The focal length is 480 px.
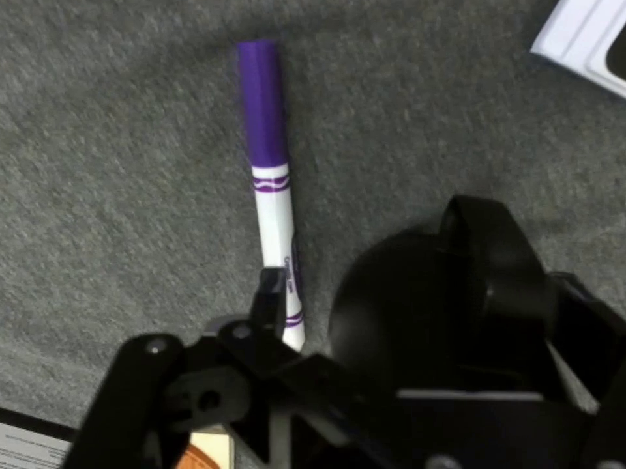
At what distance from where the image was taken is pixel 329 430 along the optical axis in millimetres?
80

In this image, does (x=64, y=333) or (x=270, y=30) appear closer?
(x=270, y=30)

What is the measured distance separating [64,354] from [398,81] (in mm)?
217

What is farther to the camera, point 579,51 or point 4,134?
point 4,134

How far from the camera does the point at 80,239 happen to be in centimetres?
22.5

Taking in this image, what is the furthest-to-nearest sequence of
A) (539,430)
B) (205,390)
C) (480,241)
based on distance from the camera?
(480,241), (205,390), (539,430)

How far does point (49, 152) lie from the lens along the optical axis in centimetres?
20.6

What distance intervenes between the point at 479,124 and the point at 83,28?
15.7 cm

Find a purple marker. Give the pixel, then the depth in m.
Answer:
(267,129), 0.184 m

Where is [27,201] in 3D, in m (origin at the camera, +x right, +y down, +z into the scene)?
(-0.127, -0.015, 0.217)

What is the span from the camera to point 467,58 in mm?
180

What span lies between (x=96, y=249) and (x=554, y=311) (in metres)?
0.194

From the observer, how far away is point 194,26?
18.1 centimetres

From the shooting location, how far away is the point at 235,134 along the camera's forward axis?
0.199 m

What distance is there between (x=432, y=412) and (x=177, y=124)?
0.155 meters

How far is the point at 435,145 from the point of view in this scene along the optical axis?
0.195 m

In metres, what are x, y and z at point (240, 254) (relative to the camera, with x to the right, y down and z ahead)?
(-0.034, 0.009, 0.224)

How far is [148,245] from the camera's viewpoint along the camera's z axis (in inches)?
8.84
